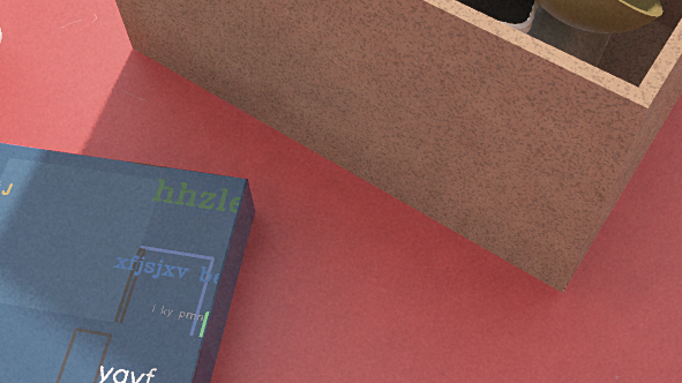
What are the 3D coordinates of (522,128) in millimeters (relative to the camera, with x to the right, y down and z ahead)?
(77, -27, 380)

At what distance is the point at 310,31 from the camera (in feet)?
1.378

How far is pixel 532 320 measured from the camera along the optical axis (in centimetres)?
46.5

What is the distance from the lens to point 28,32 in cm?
57.0

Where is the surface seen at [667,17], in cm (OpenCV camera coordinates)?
(20.1, -10.7, 54.7)

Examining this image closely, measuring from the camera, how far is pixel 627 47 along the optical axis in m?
0.546

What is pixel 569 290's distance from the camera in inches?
18.60

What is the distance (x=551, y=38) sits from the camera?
0.462 m

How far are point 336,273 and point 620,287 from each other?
150 millimetres

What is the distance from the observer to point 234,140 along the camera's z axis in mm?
525

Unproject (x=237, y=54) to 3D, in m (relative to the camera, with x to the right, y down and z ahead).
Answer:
(-0.056, -0.074, 0.483)

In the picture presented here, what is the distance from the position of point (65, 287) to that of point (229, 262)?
81mm

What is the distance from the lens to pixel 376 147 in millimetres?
470

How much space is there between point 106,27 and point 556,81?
13.08 inches

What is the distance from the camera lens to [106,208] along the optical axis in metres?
0.462
